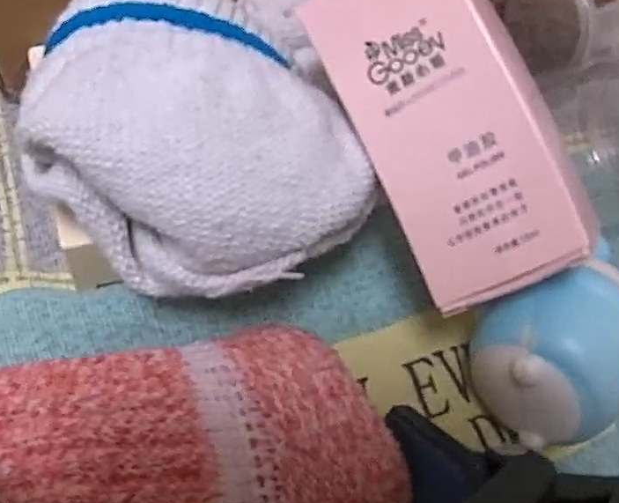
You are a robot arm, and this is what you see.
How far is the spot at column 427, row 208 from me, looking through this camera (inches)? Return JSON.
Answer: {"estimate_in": 5.5}
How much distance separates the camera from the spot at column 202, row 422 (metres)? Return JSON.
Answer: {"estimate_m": 0.117}
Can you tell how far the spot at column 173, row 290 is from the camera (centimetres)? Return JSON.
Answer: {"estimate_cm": 14.4}
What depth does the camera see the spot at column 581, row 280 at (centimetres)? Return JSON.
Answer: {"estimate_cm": 14.4}
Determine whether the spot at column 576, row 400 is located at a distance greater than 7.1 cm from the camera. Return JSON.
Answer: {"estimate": true}
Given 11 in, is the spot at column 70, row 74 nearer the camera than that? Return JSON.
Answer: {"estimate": true}
